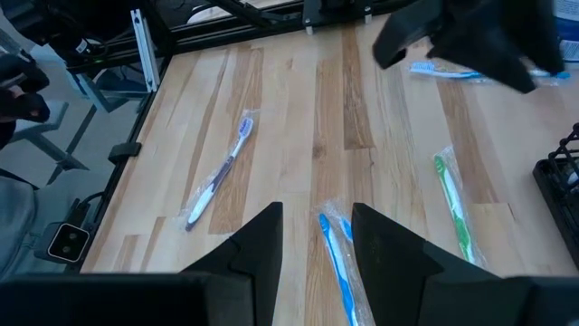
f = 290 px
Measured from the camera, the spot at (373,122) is 41 cm away.
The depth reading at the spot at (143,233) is 41 cm.
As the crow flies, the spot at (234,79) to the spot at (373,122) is 27 cm.
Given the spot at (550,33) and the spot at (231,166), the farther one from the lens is the spot at (231,166).
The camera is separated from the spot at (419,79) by 43 cm.
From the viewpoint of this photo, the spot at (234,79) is 54 cm away.
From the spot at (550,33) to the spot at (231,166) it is 37 cm.
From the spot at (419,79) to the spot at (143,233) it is 45 cm.
